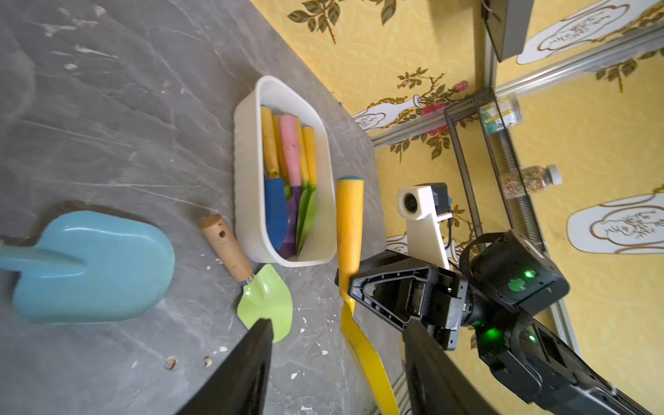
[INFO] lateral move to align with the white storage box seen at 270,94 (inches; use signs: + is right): -3.6
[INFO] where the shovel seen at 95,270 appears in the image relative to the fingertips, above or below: above
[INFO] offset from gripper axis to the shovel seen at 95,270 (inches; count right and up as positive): (-7.2, -1.4)
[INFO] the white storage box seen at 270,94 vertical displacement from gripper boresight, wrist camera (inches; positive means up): 2.6
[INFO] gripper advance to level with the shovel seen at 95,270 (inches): 2.9
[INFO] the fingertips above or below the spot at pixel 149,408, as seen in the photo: above
